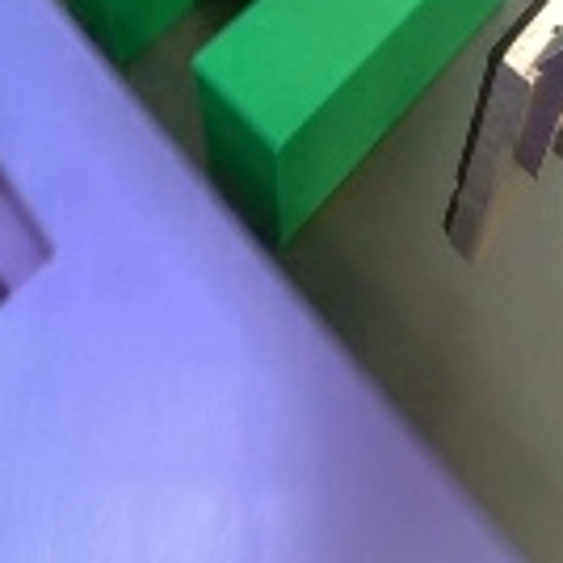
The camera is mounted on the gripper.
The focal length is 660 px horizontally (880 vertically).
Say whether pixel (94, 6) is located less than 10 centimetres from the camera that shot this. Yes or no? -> no
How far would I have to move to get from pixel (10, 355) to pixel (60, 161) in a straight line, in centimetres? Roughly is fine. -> about 3 centimetres
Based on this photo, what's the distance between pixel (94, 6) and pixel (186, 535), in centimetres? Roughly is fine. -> about 14 centimetres
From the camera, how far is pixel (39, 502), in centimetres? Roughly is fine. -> about 9 centimetres
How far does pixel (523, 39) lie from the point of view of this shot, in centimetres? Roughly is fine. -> about 11 centimetres
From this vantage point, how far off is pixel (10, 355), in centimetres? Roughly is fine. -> about 10 centimetres
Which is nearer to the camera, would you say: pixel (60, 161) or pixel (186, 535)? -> pixel (186, 535)
